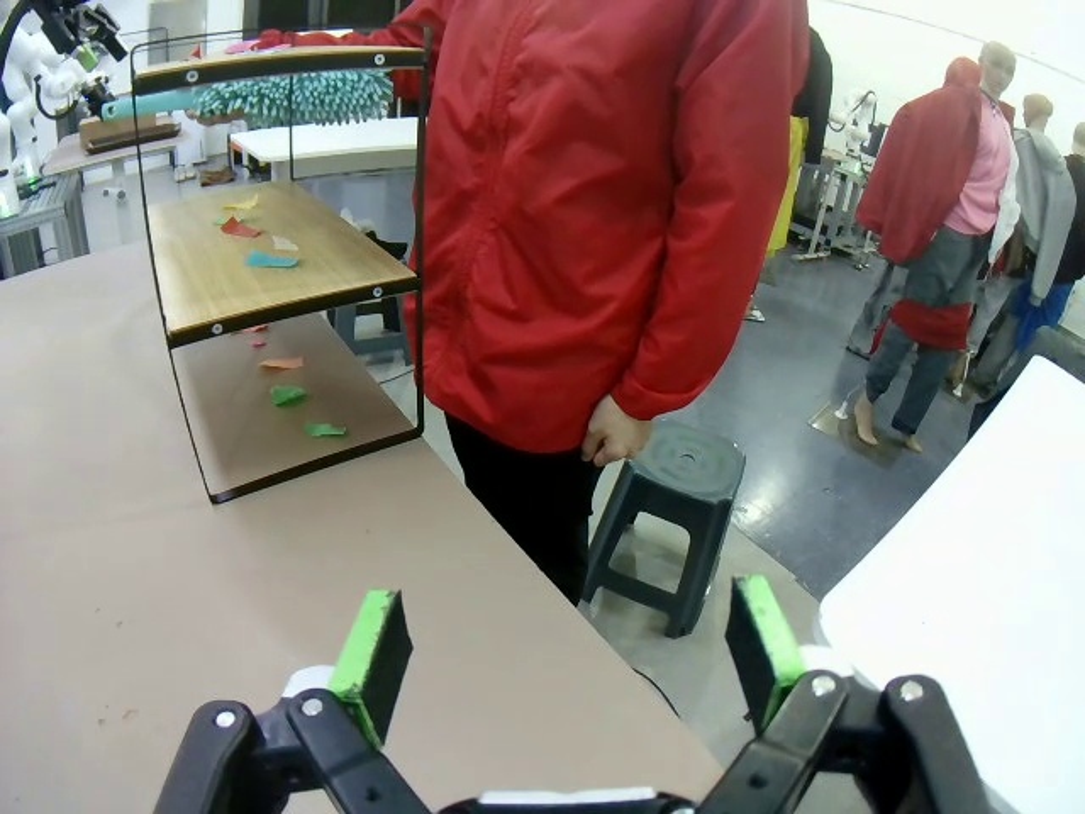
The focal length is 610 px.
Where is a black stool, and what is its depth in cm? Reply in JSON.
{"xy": [670, 507], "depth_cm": 126.5}
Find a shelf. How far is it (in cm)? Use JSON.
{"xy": [212, 289], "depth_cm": 43.1}
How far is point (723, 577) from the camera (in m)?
1.58
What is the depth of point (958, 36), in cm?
376.1
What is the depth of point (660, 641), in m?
1.36
